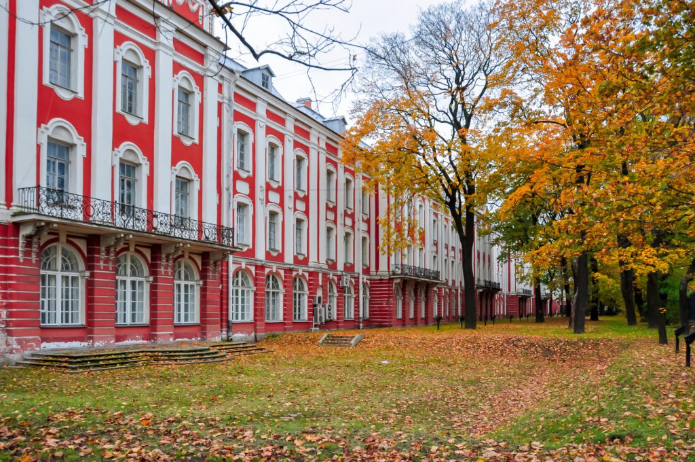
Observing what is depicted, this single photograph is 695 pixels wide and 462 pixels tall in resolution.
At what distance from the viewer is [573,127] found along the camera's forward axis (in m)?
19.7

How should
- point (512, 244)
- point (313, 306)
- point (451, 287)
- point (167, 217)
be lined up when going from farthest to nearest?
point (451, 287) → point (512, 244) → point (313, 306) → point (167, 217)

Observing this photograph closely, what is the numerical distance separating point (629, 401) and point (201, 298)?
17.6 meters

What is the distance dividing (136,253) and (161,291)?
5.36ft

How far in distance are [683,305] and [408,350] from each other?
11.8 metres

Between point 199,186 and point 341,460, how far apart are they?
18.0 meters

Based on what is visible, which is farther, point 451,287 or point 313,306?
point 451,287

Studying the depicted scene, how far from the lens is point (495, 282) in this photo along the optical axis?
68.0 meters

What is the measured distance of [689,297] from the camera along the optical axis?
32094 mm

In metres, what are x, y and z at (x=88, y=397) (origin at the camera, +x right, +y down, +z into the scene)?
(-4.66, 2.99, 11.22)

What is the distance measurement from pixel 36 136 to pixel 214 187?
8006 millimetres

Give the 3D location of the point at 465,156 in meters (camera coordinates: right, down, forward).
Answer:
(5.39, -3.38, 28.36)

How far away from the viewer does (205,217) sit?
23.8 m

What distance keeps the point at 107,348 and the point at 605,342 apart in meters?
17.2

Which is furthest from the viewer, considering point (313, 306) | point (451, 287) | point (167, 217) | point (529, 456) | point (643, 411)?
point (451, 287)

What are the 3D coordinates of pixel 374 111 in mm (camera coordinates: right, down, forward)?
(1296, -5789, 30109)

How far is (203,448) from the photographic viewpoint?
24.8ft

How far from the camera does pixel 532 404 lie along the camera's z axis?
456 inches

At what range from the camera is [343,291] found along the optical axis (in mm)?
36125

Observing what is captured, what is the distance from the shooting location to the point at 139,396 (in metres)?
11.4

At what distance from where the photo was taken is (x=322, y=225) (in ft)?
112

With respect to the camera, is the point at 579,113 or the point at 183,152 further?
the point at 183,152

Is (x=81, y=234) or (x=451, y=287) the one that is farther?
(x=451, y=287)
